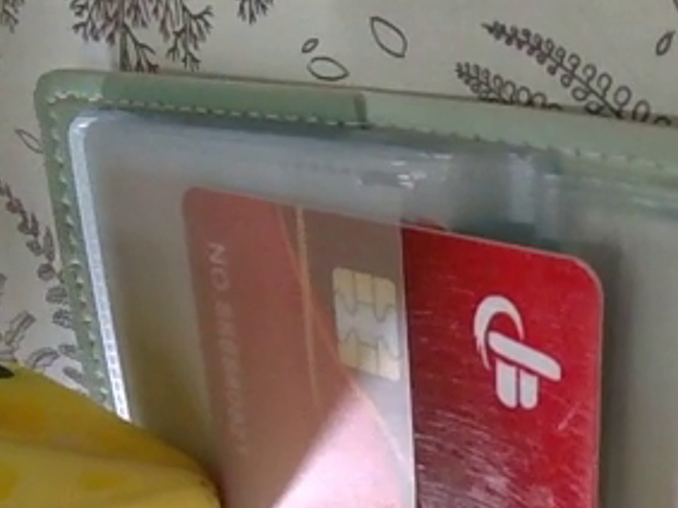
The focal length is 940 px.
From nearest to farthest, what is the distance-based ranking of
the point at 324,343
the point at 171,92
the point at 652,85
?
the point at 652,85, the point at 324,343, the point at 171,92

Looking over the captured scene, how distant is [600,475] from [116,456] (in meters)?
0.062

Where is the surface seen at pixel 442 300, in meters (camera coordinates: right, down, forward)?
(0.010, 0.005, 0.090)

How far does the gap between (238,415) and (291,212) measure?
0.030m

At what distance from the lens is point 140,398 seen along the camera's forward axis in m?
0.134

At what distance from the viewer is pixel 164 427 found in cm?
13.1

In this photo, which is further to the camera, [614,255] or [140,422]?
[140,422]

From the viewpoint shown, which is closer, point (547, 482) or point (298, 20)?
point (547, 482)

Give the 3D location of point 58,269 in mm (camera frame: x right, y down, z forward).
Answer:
(-46, 3, 166)

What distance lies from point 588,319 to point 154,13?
0.246ft

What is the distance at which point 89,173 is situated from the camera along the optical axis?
0.424 feet

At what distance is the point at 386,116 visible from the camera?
102 mm

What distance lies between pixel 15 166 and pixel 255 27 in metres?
0.068

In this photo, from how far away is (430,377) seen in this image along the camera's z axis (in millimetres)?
94

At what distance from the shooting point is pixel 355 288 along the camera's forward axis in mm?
97

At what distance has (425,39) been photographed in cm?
9.7

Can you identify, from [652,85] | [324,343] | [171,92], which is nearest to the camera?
[652,85]

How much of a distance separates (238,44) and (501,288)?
51 millimetres

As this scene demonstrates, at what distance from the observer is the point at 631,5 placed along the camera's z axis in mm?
79

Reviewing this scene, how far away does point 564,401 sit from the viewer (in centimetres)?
8.4

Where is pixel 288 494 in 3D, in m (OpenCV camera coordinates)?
(-0.006, 0.029, 0.115)

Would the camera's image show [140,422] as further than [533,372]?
Yes
